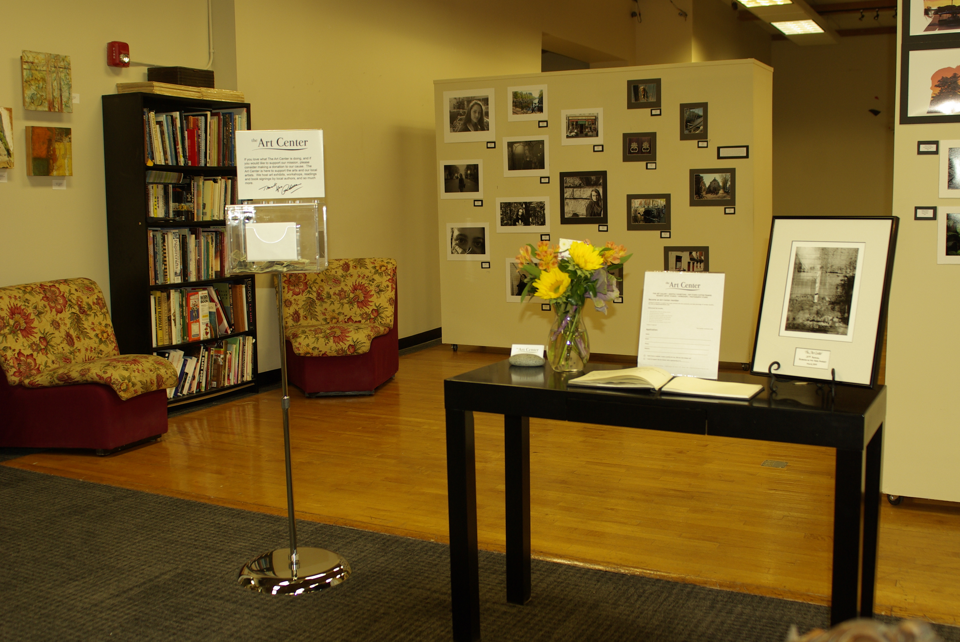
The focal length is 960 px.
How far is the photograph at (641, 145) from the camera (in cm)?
672.6
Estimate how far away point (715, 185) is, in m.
6.53
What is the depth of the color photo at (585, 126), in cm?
706.0
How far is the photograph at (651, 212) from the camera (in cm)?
692.0
